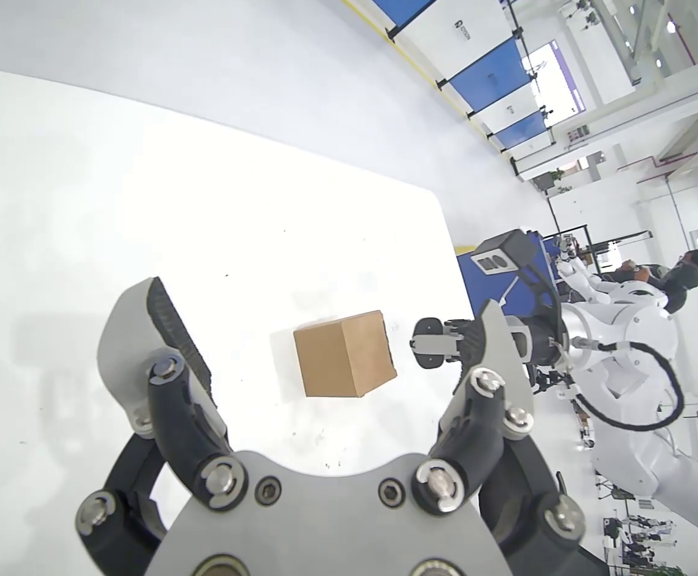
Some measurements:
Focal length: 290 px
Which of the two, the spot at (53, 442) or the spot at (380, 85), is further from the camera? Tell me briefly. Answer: The farther one is the spot at (380, 85).
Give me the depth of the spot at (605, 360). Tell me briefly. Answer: It's roughly 337mm from the lens.
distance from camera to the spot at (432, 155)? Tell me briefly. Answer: Approximately 3191mm.
